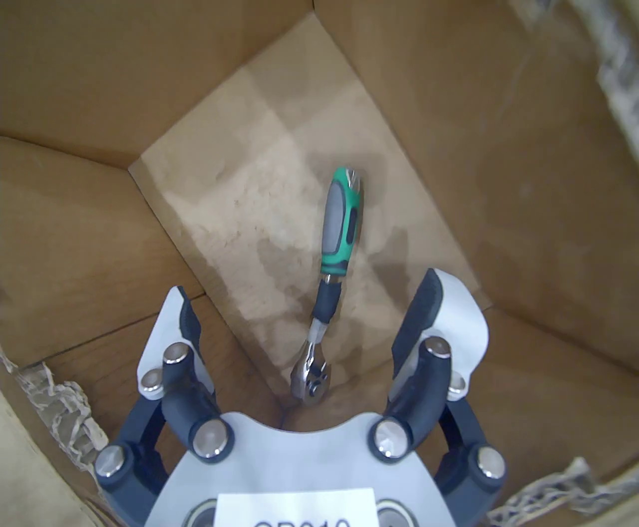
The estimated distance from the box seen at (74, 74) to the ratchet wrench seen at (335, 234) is 8 inches.
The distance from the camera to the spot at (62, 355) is 4 inches.
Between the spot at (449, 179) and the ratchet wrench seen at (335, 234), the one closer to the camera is the spot at (449, 179).
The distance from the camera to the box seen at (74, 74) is 5 inches.
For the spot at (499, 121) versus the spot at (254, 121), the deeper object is the spot at (254, 121).
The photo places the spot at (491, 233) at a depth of 6 inches.
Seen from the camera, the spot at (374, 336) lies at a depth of 9 inches.
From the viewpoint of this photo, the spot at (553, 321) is 5 inches away.
